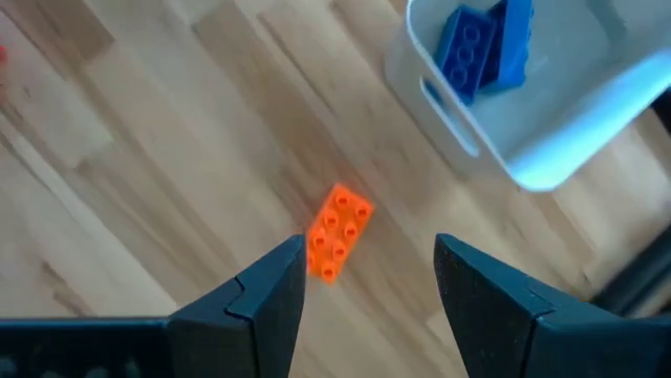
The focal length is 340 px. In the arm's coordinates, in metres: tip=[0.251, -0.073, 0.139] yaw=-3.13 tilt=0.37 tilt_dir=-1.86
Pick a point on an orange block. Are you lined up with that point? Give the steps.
Orange block: pixel (337, 229)
Going straight down, the gripper lands at: (336, 215)
Gap right in the picture ≈ 0.001 m
Gap up in the picture ≈ -0.010 m
Picture right, in the arm's axes = (cos(yaw), sin(yaw)) = (cos(-3.13), sin(-3.13)) = (-1.000, -0.012)
Picture up, in the arm's axes = (-sin(yaw), cos(yaw)) = (0.012, -1.000)
Move = gap right × picture right + gap up × picture up = 0.001 × (-1.000, -0.012) + (-0.010) × (0.012, -1.000) = (-0.001, 0.010) m
Goal = tip + move = (0.251, -0.073) + (-0.001, 0.010) = (0.250, -0.063) m
Length of the move = √((-0.001)² + 0.010²) = 0.010 m
Lined up (within 0.02 m)? 0.010 < 0.02, so yes
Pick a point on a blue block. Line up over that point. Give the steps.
Blue block: pixel (464, 45)
Going straight down, the gripper lands at: (336, 215)
Gap right in the picture ≈ 0.095 m
Gap up in the picture ≈ 0.123 m
Picture right, in the arm's axes = (cos(yaw), sin(yaw)) = (cos(-3.13), sin(-3.13)) = (-1.000, -0.012)
Picture up, in the arm's axes = (-sin(yaw), cos(yaw)) = (0.012, -1.000)
Move = gap right × picture right + gap up × picture up = 0.095 × (-1.000, -0.012) + 0.123 × (0.012, -1.000) = (-0.094, -0.124) m
Goal = tip + move = (0.251, -0.073) + (-0.094, -0.124) = (0.157, -0.197) m
Length of the move = √((-0.094)² + (-0.124)²) = 0.156 m
Lined up already (within 0.02 m)? 0.156 ≥ 0.02, so no
